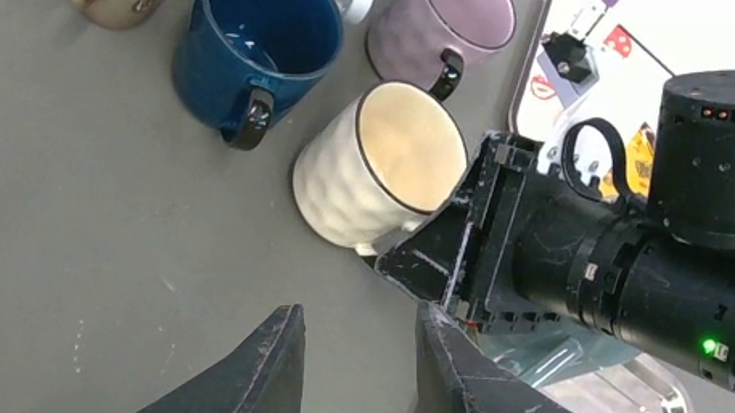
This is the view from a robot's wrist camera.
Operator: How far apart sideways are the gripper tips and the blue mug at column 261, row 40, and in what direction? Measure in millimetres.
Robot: 68mm to the left
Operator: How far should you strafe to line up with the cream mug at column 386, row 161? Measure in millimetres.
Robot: 18mm to the right
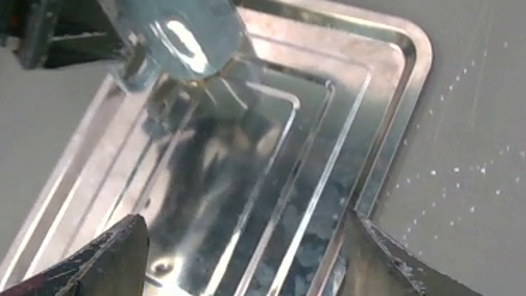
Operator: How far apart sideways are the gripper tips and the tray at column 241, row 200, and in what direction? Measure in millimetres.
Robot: 9mm to the left
